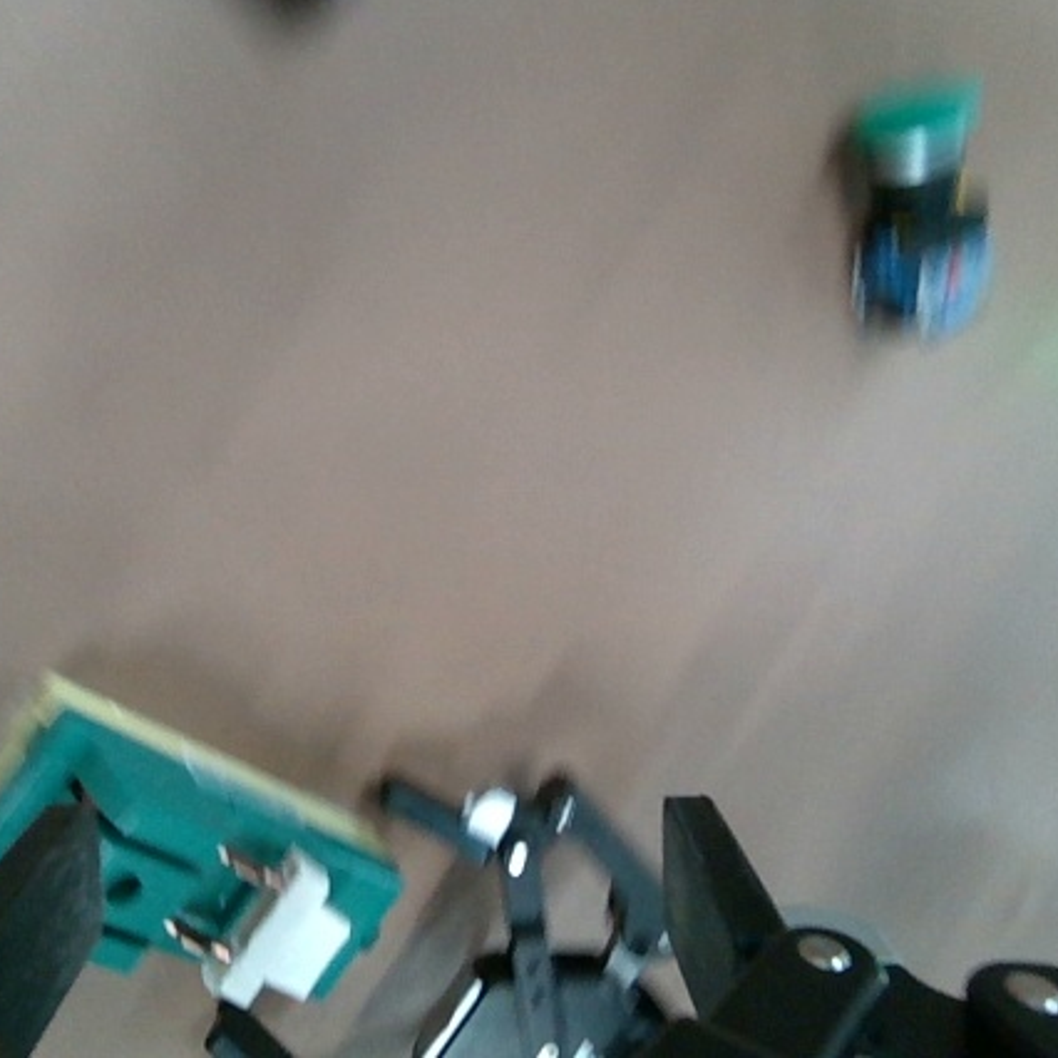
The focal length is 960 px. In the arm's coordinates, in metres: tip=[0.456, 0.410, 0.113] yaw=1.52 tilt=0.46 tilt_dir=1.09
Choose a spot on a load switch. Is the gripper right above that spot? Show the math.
Load switch: pixel (155, 823)
Going straight down, the gripper lands at: (224, 565)
Offset right in the picture: about -0.031 m
Offset up in the picture: about -0.044 m
Picture right, in the arm's axes = (cos(yaw), sin(yaw)) = (cos(1.52), sin(1.52)) = (0.051, 0.999)
Picture up, in the arm's axes = (-sin(yaw), cos(yaw)) = (-0.999, 0.051)
Move = offset right * picture right + offset up * picture up = -0.031 * (0.051, 0.999) + (-0.044) * (-0.999, 0.051) = (0.042, -0.033) m
Goal = tip + move = (0.456, 0.410) + (0.042, -0.033) = (0.498, 0.377) m
Length of the move = sqrt(0.042^2 + (-0.033)^2) = 0.053 m
Lined up (within 0.02 m)? 0.053 >= 0.02, so no
